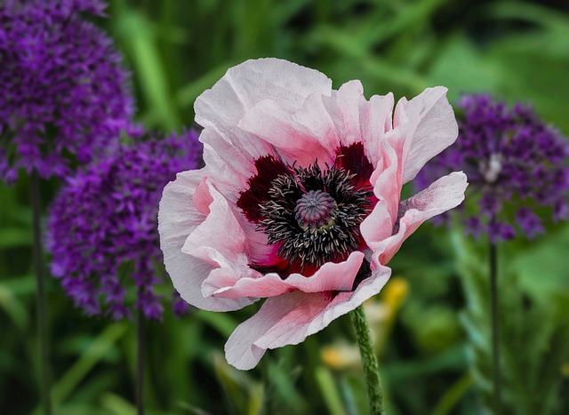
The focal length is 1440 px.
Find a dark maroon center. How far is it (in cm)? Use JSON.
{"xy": [308, 209], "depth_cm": 50.6}
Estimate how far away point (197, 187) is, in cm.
49.4
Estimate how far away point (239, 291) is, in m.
0.464
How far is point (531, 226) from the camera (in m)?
0.675
